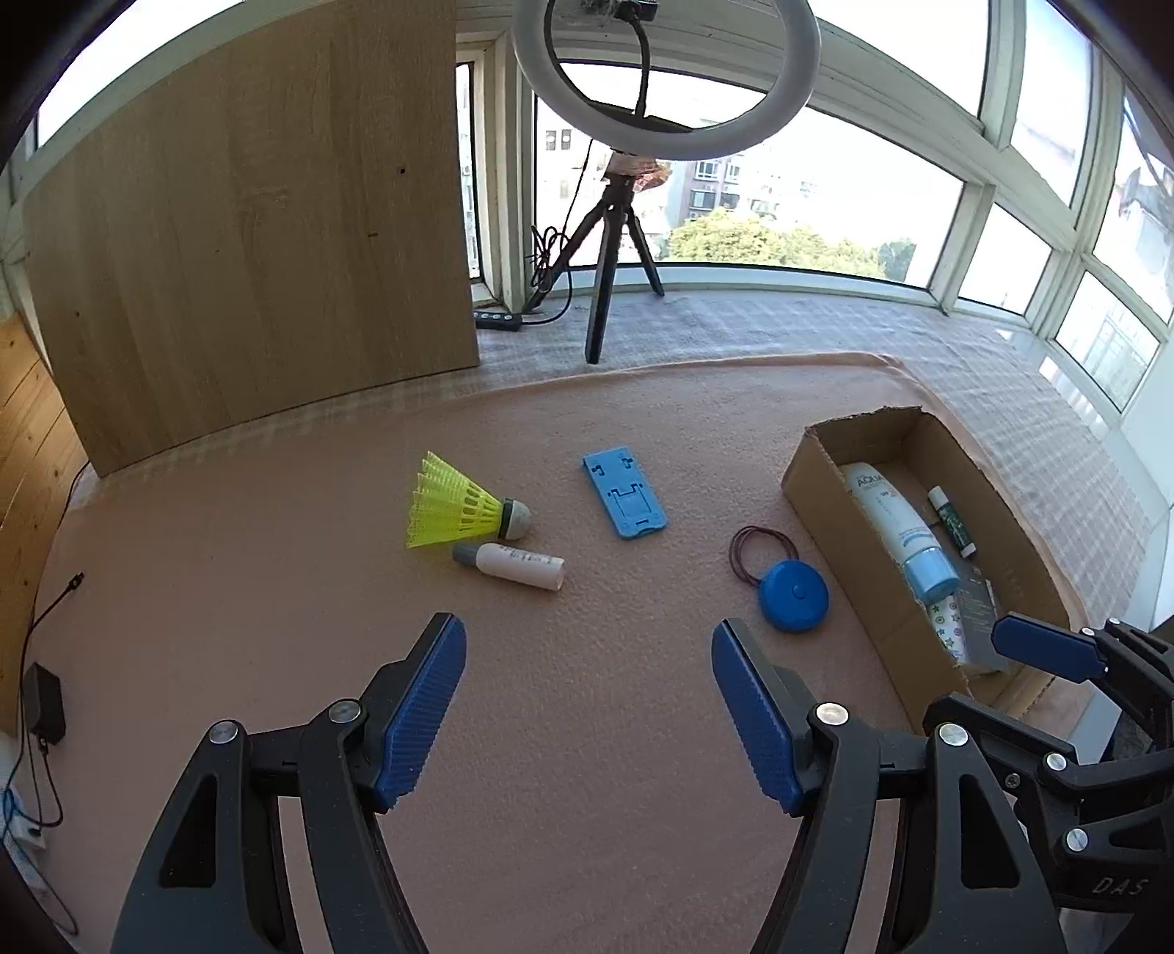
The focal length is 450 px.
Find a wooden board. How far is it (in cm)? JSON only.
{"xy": [250, 243], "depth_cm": 27.1}
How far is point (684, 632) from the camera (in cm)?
26.6
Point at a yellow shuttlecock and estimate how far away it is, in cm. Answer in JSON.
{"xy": [459, 512], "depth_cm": 27.1}
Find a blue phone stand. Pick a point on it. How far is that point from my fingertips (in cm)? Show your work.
Where the fingertips would meet: pixel (588, 619), depth ≈ 13.1 cm
Blue phone stand: pixel (624, 494), depth ≈ 32.5 cm
Forward = object depth - fingertip depth = 32.5 - 13.1 = 19.4 cm
Right of the fingertips ≈ 2.5 cm
Down from the fingertips ≈ -4.0 cm
Straight-line distance = √(forward² + right² + down²) = √(19.4² + 2.5² + (-4.0)²) = 20.0 cm
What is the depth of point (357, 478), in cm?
33.3
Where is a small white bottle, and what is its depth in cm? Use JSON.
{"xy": [514, 566], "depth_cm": 27.3}
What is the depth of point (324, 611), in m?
0.260
